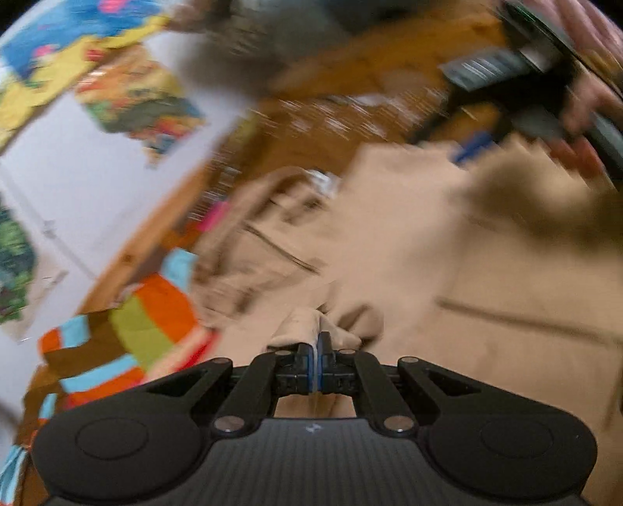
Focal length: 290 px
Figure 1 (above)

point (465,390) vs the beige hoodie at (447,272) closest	point (465,390)
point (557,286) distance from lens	19.2 centimetres
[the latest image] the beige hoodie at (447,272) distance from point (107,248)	73.9 centimetres
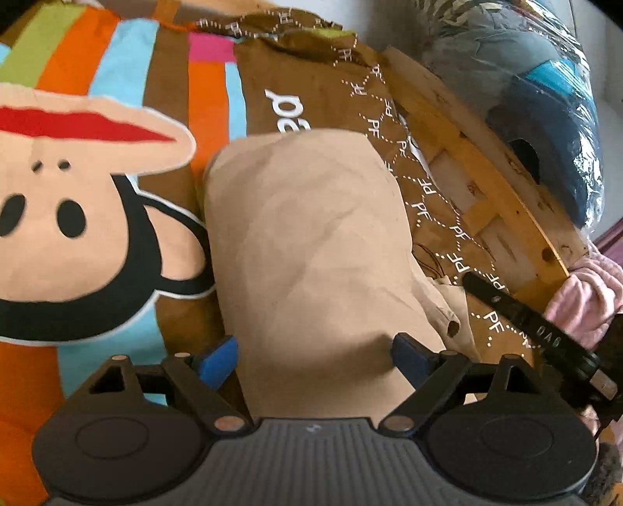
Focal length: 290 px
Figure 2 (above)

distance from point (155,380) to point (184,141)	30.7 centimetres
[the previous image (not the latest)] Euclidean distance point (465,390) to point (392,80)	73.2 centimetres
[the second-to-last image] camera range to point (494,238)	26.9 centimetres
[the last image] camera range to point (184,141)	29.8 centimetres
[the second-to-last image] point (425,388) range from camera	7.4 centimetres
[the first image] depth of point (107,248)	59.6 centimetres
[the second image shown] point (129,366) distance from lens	7.9 centimetres
